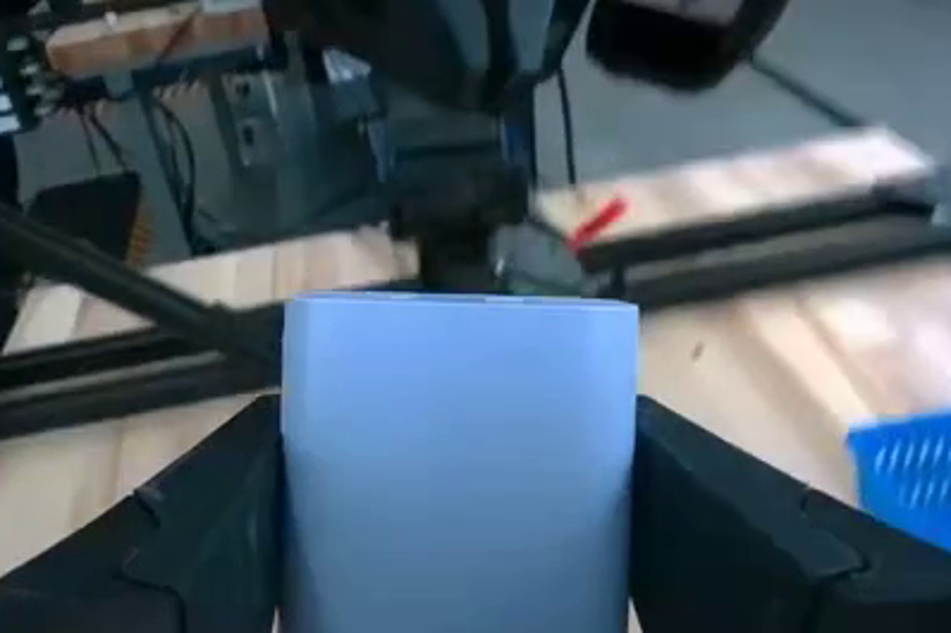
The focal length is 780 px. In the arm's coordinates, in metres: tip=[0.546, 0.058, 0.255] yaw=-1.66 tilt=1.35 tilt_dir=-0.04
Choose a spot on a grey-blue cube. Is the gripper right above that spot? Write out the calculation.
Grey-blue cube: at (457, 483)
Where the gripper would land: below the image
Error right in the image ≈ 0.000 m
Error up in the image ≈ -0.017 m, ignoring height (the point only appears above the landing spot because of the viewpoint)
Image right, in the arm's axes = (cos(yaw), sin(yaw)) = (cos(-1.66), sin(-1.66)) = (-0.089, -0.996)
Image up, in the arm's axes = (-sin(yaw), cos(yaw)) = (0.996, -0.089)
Move = error right × image right + error up × image up = 0.000 × (-0.089, -0.996) + (-0.017) × (0.996, -0.089) = (-0.017, 0.002) m
New position = tip + move = (0.546, 0.058) + (-0.017, 0.002) = (0.529, 0.060) m
Distance to move = √((-0.017)² + 0.002²) = 0.017 m
Lined up (within 0.02 m)? 0.017 < 0.02, so yes
